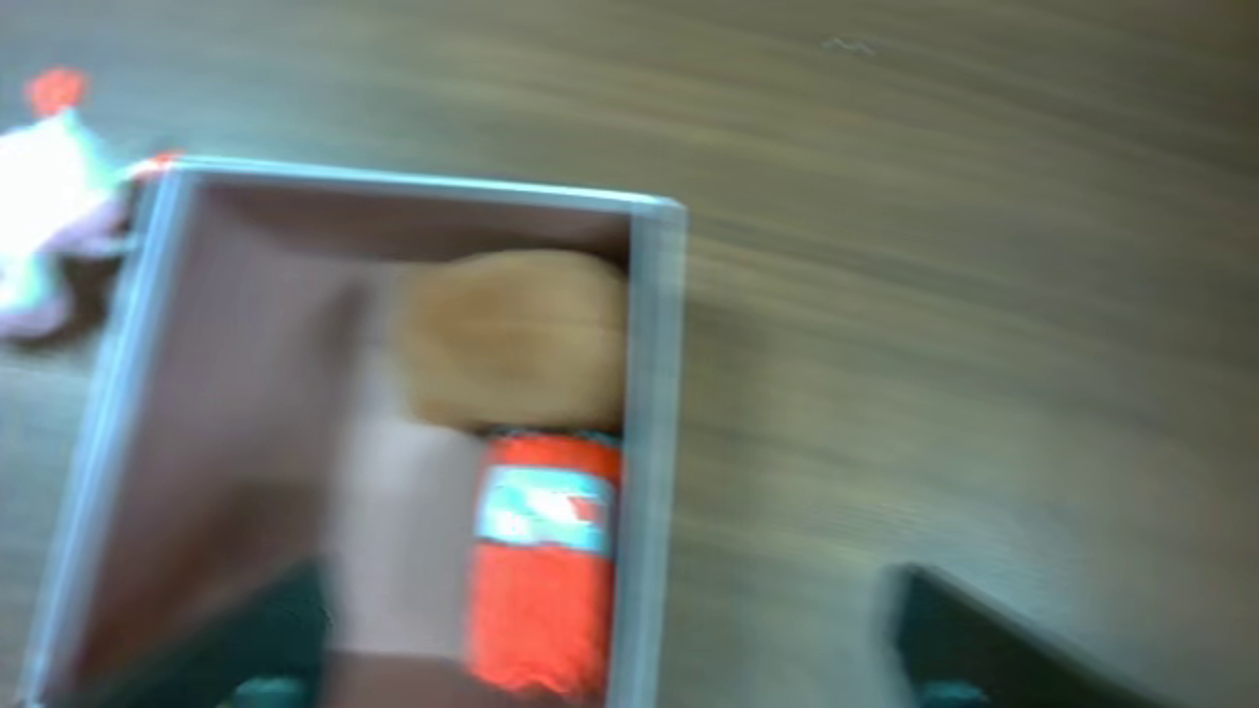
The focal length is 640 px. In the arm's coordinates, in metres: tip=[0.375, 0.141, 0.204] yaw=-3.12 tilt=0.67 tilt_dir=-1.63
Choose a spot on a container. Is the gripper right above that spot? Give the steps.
Container: at (260, 463)
Going straight down, the gripper lands at: (598, 537)
Error right in the picture ≈ -0.160 m
Error up in the picture ≈ 0.029 m
Picture right, in the arm's axes = (cos(yaw), sin(yaw)) = (cos(-3.12), sin(-3.12)) = (-1.000, -0.022)
Picture up, in the arm's axes = (-sin(yaw), cos(yaw)) = (0.022, -1.000)
Move = error right · picture right + error up · picture up = -0.160 · (-1.000, -0.022) + 0.029 · (0.022, -1.000) = (0.161, -0.025) m
New position = tip + move = (0.375, 0.141) + (0.161, -0.025) = (0.536, 0.116) m
Distance to move = √(0.161² + (-0.025)²) = 0.163 m
Lined up (within 0.02 m)? 0.163 ≥ 0.02, so no
